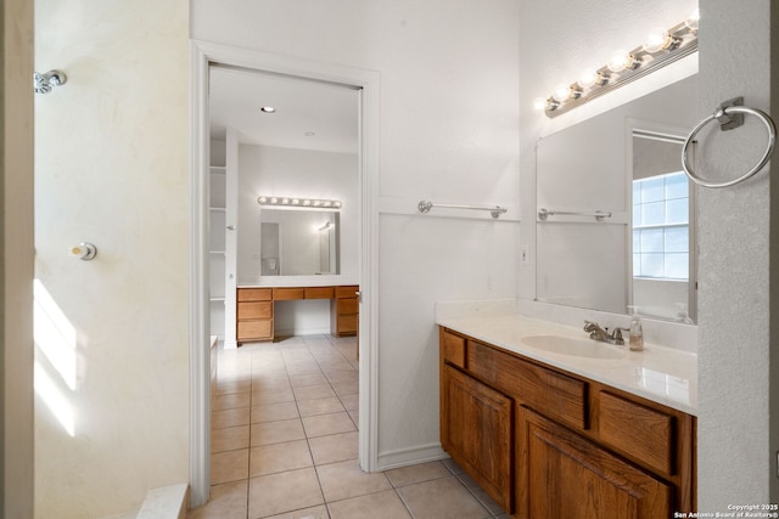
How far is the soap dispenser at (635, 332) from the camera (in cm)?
150.0
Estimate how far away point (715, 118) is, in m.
0.638
